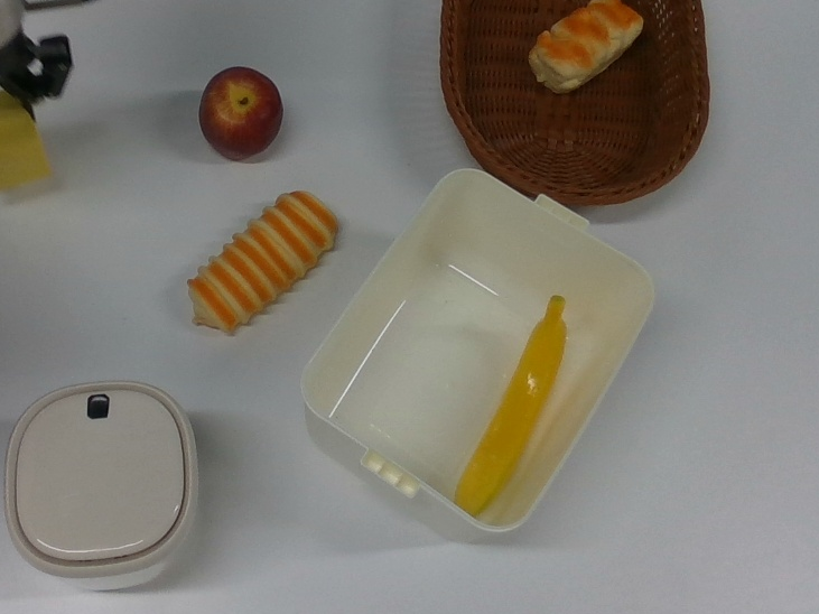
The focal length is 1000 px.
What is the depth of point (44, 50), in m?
0.778
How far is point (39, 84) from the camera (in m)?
0.824
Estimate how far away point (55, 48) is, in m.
0.782
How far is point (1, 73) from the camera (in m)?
0.735
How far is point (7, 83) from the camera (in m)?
0.780
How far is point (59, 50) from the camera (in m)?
0.782
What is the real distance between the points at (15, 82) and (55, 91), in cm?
4.4
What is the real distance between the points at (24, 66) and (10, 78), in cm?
1.5
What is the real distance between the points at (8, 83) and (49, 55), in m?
0.039
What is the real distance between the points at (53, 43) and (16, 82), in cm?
4.3
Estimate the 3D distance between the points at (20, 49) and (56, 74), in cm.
5.6
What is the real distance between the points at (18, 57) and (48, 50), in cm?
4.2
